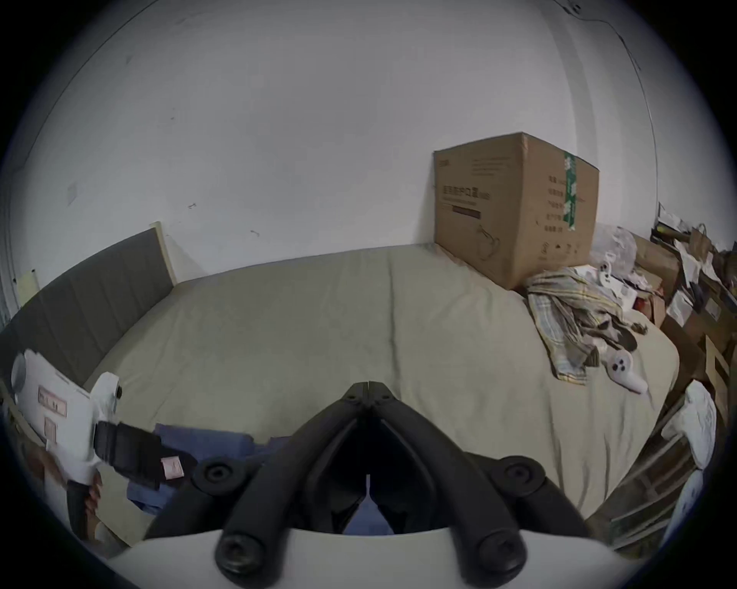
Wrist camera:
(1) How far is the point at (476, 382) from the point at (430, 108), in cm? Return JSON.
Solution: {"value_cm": 119.1}
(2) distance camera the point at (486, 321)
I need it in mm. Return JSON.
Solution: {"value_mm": 475}
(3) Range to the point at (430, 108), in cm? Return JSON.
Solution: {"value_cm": 80.1}
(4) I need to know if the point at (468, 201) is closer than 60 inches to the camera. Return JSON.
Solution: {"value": true}
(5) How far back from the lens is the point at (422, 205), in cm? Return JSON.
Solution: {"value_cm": 104.5}
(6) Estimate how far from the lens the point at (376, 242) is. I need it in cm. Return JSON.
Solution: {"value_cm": 109.3}
